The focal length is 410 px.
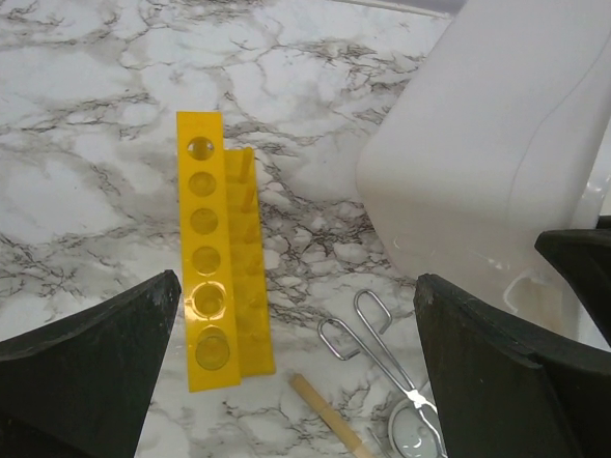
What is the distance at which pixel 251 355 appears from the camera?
0.39 m

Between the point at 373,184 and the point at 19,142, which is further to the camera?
the point at 19,142

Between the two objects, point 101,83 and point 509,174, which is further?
point 101,83

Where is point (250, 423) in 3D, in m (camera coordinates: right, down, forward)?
(-0.052, 0.185, 0.384)

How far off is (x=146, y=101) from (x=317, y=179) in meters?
0.20

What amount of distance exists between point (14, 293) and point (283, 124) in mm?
315

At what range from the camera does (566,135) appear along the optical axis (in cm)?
23.8

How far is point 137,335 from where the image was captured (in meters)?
0.12

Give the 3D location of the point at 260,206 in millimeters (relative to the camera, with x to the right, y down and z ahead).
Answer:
(-48, -24, 440)

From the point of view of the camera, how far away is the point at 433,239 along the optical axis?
322 mm

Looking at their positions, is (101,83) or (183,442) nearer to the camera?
(183,442)

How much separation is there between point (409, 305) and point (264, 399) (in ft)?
0.60

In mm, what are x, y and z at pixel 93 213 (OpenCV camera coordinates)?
(-207, -15, 401)

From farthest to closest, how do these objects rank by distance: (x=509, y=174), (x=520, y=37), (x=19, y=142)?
(x=19, y=142), (x=520, y=37), (x=509, y=174)

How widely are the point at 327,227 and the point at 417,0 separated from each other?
35.5 centimetres

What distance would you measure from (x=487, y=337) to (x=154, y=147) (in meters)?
0.41

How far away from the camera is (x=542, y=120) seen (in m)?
0.26

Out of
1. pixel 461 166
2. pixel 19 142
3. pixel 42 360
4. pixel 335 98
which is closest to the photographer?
pixel 42 360

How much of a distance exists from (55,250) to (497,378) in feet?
1.35

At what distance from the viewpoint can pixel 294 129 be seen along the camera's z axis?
0.47m

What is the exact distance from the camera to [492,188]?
0.823ft

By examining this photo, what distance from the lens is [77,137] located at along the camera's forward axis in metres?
0.42

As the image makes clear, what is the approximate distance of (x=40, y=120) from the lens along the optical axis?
1.354ft
